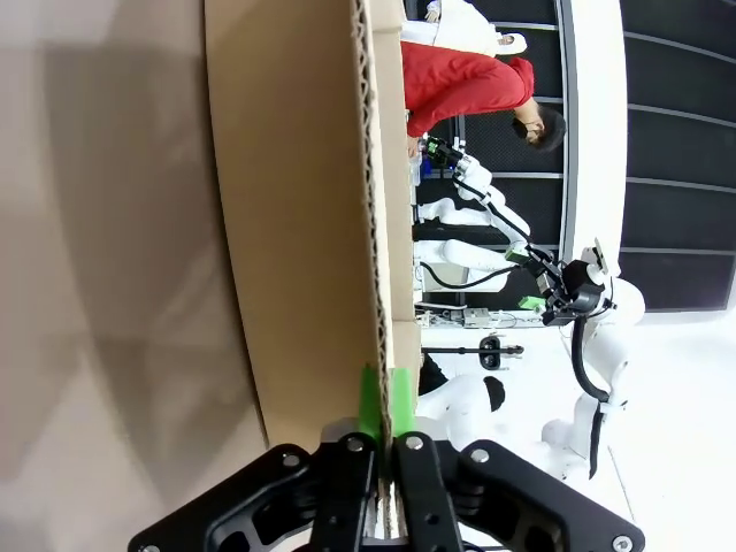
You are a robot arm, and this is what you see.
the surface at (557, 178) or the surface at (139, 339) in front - The surface at (139, 339)
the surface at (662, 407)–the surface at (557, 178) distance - 277 cm
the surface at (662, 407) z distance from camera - 311 cm
